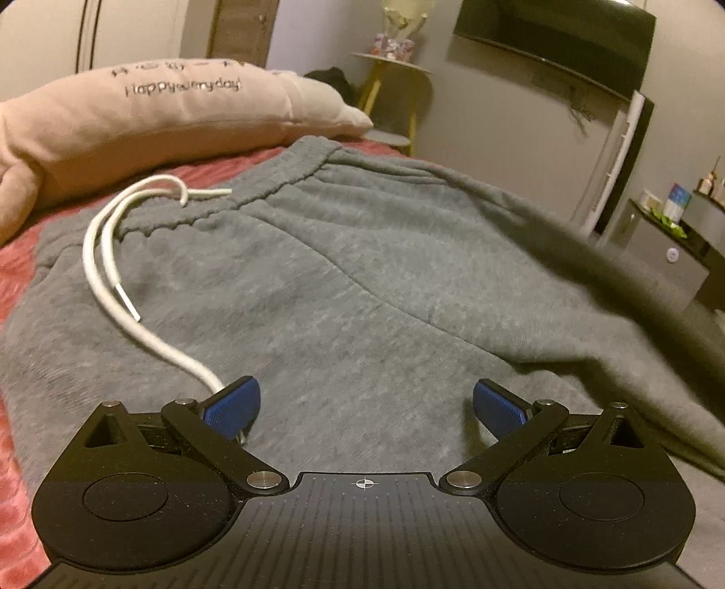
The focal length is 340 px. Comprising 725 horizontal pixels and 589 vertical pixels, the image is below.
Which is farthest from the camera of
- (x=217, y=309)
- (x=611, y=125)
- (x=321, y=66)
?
(x=321, y=66)

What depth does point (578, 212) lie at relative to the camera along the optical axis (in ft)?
4.871

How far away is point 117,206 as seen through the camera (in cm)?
17.2

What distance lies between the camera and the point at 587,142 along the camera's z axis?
1.328 meters

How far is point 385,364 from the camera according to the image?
0.493 feet

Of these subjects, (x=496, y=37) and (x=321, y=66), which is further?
(x=321, y=66)

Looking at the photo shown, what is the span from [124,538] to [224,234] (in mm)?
186

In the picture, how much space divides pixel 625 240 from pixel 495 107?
3.268 ft

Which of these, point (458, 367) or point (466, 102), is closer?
point (458, 367)

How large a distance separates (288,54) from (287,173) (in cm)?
258.1

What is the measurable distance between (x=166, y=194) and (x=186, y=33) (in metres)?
3.226

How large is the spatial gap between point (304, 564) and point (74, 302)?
15.5cm

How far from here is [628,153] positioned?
102.0cm

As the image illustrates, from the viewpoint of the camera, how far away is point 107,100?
0.670 feet

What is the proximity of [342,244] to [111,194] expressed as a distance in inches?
9.64

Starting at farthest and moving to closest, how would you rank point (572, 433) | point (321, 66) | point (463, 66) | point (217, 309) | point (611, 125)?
point (321, 66), point (463, 66), point (611, 125), point (217, 309), point (572, 433)

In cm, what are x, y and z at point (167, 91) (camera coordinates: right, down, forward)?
(-19.4, -20.6, 24.7)

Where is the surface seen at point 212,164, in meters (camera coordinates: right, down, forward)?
(-0.166, -0.149, 0.326)

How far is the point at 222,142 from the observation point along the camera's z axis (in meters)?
0.325

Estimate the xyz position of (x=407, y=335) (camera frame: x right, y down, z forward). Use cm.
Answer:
(2.1, 1.7, 16.3)

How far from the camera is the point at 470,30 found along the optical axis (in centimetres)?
132.1

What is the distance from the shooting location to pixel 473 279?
21.7 centimetres

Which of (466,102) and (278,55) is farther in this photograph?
(278,55)
